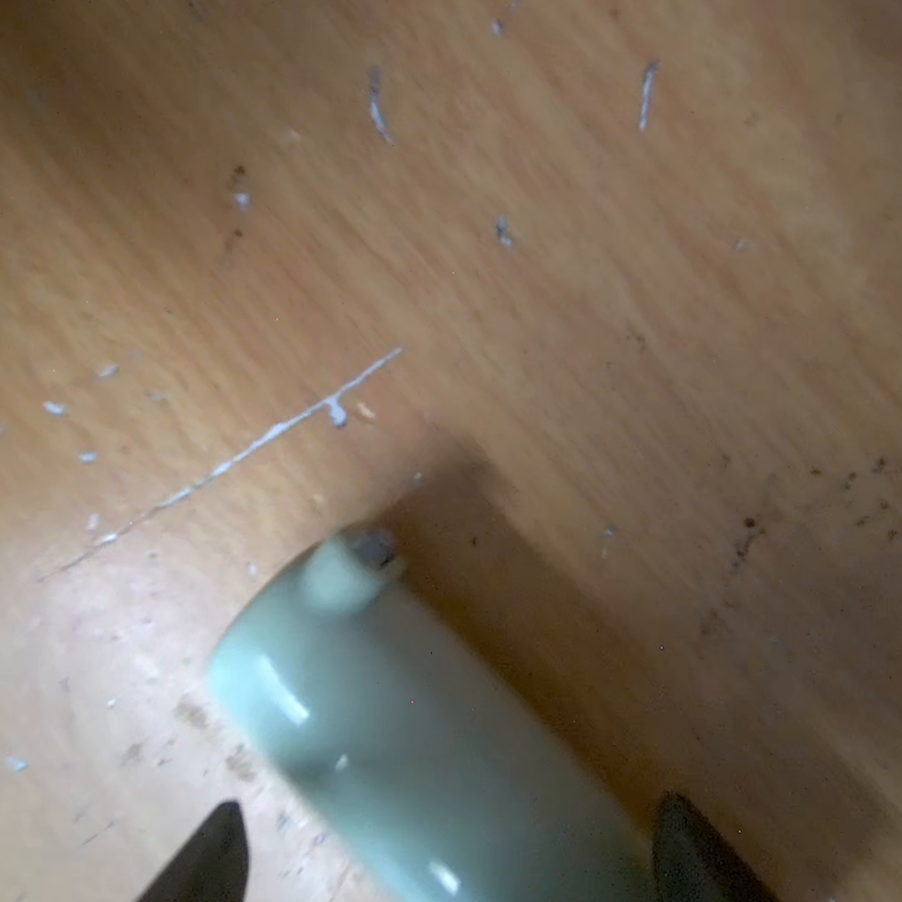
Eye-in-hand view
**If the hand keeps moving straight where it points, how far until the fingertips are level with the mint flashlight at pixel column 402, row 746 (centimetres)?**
0.5 cm.

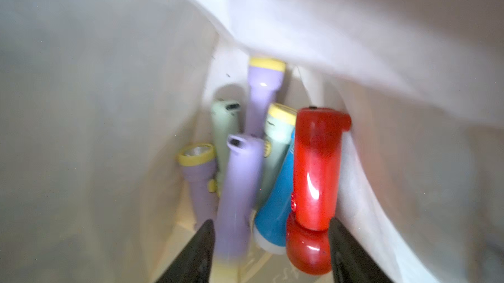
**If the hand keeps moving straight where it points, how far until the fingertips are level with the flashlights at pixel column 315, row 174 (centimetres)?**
4.1 cm.

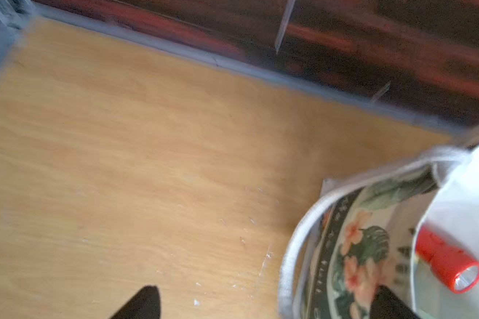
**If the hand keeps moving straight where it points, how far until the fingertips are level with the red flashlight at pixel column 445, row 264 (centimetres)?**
14.5 cm.

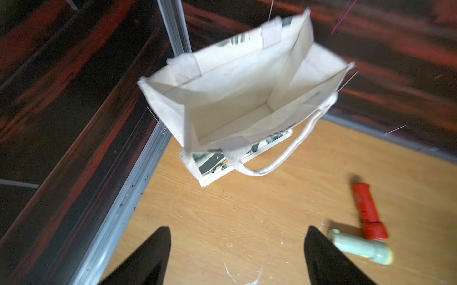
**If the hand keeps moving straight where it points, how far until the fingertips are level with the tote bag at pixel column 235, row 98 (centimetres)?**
30.6 cm.

